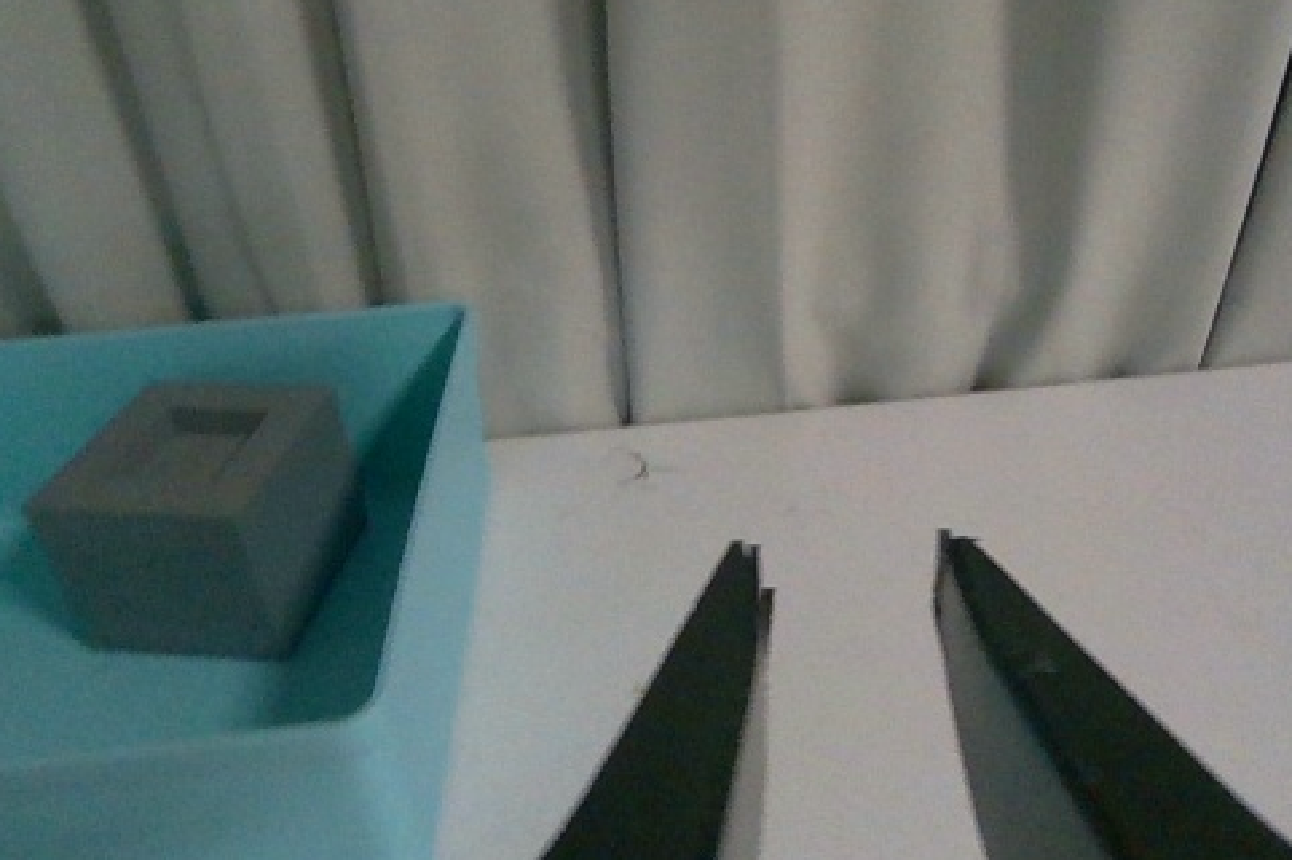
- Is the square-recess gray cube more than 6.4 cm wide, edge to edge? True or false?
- true
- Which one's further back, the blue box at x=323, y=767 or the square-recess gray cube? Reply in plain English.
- Between the blue box at x=323, y=767 and the square-recess gray cube, the object deeper in the scene is the square-recess gray cube.
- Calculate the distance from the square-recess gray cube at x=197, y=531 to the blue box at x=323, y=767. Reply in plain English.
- The real-world distance between the square-recess gray cube at x=197, y=531 and the blue box at x=323, y=767 is approximately 14.2 cm.
